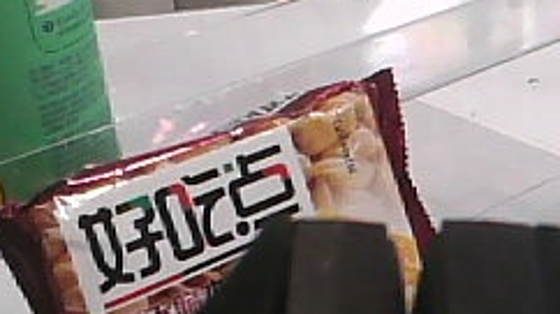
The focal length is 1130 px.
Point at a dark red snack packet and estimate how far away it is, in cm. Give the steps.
Location: (116, 255)
Edges: (32, 310), (408, 177)
Size in the image = sqrt((408 - 32)^2 + (310 - 177)^2) = 399 px
Actual size: about 13.1 cm
Depth = focal length * actual size / size in the image = 1130 * 13.1 / 399 = 37.1 cm
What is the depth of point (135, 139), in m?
0.380
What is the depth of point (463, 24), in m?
0.475
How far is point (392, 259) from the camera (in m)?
0.111
